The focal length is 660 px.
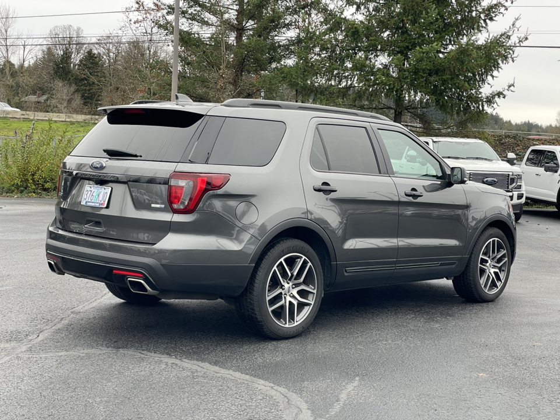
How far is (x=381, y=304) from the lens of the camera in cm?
671

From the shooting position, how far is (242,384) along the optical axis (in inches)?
164

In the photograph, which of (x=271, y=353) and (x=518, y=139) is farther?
(x=518, y=139)

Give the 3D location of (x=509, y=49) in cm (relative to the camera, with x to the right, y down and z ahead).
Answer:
(829, -579, 2386)

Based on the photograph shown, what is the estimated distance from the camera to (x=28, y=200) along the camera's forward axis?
1731 cm

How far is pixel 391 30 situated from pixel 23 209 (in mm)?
14808

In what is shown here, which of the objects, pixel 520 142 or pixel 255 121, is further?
pixel 520 142

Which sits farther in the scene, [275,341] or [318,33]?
[318,33]

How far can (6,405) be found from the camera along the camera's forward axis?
3.70 meters

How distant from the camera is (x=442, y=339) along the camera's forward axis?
17.7 ft

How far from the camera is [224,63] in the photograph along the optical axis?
29578mm

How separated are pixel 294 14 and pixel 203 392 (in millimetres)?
29203

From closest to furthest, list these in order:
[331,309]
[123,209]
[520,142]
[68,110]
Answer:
[123,209] → [331,309] → [520,142] → [68,110]

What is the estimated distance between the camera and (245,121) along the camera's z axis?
201 inches

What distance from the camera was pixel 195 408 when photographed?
3740mm

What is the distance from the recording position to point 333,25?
81.0 feet

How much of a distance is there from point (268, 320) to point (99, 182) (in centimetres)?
165

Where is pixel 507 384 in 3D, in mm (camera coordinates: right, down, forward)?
(1488, 1137, 4312)

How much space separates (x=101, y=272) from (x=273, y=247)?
128 cm

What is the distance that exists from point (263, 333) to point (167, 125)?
1.75 m

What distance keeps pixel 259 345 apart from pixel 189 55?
27802mm

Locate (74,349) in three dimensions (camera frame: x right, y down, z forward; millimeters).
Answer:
(-1491, 1013, 4789)

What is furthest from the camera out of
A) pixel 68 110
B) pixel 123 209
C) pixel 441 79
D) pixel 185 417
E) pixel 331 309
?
pixel 68 110
